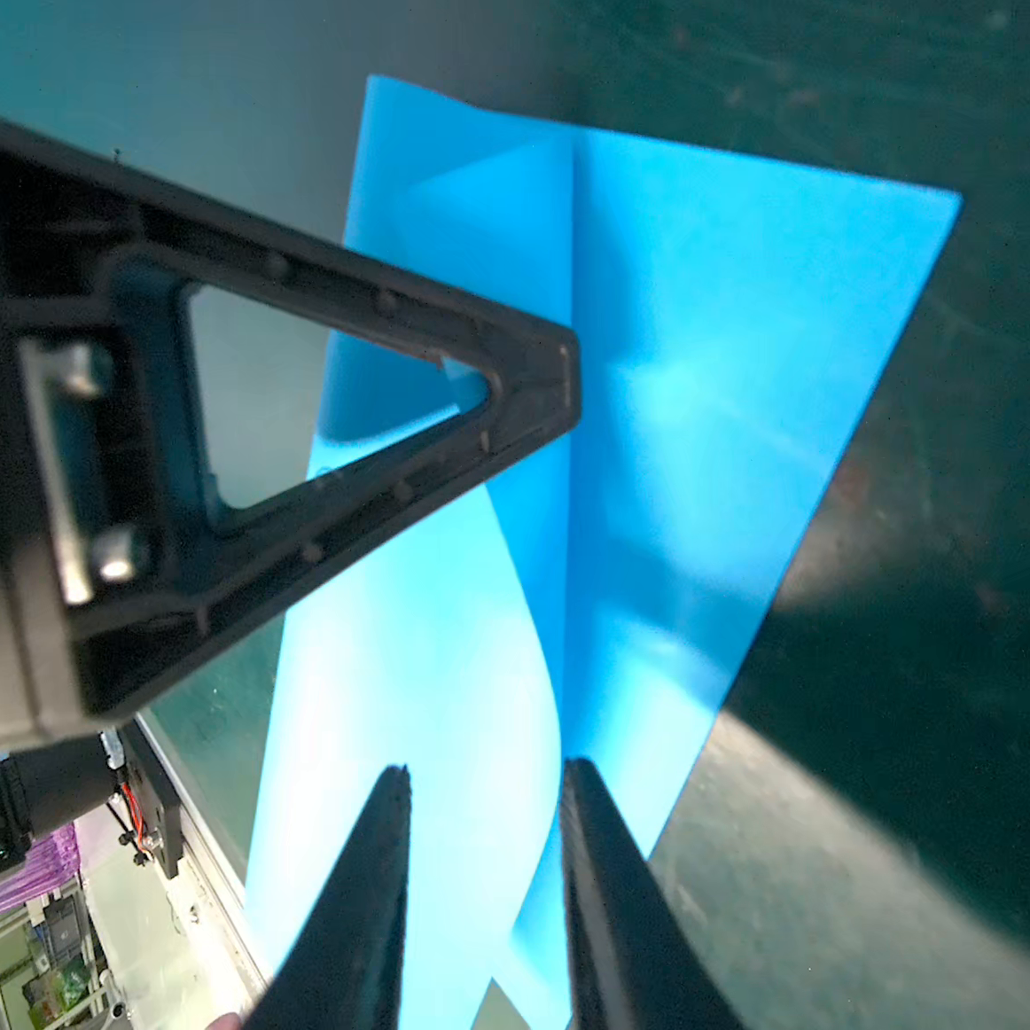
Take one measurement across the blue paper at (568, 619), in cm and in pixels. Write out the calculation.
Actual span ≈ 18.5 cm
Edge pixels: (497, 977), (664, 142)
Span in pixels = √((664 − 497)² + (977 − 142)²) = 852 px
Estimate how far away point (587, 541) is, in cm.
11.4
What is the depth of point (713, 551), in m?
0.097
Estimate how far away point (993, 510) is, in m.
0.072
